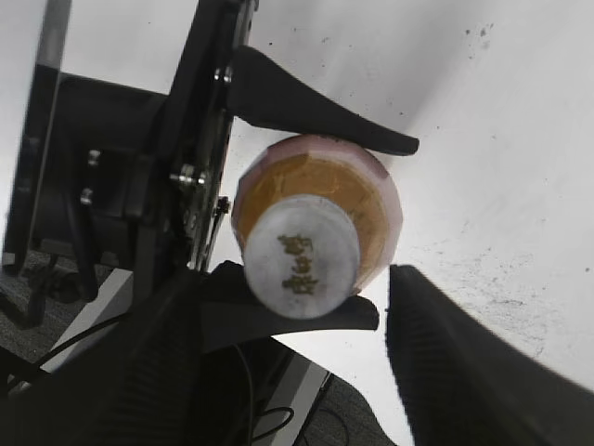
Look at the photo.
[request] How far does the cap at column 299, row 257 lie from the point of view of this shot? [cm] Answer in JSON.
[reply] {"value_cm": 11.0}
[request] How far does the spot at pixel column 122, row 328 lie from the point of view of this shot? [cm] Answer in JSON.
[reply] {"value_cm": 8.8}
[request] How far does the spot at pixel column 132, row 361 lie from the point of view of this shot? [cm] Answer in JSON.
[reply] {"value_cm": 7.7}
